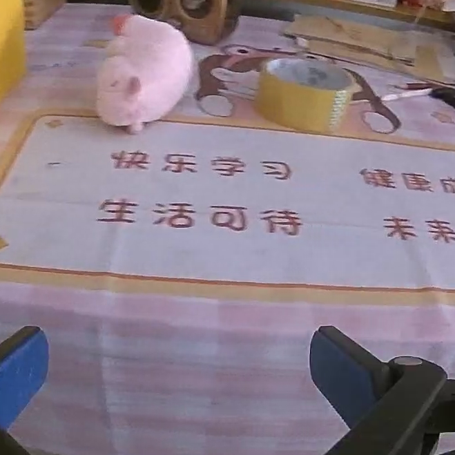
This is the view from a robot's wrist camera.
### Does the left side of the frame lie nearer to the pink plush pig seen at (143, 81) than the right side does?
Yes

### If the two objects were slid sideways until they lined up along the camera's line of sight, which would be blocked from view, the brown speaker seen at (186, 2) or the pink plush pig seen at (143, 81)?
The brown speaker

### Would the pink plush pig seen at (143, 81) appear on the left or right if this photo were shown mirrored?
Right

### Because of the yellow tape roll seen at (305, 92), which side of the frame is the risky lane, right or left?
Right

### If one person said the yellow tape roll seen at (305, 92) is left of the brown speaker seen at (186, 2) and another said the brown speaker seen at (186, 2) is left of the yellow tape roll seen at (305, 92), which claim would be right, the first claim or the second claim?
The second claim

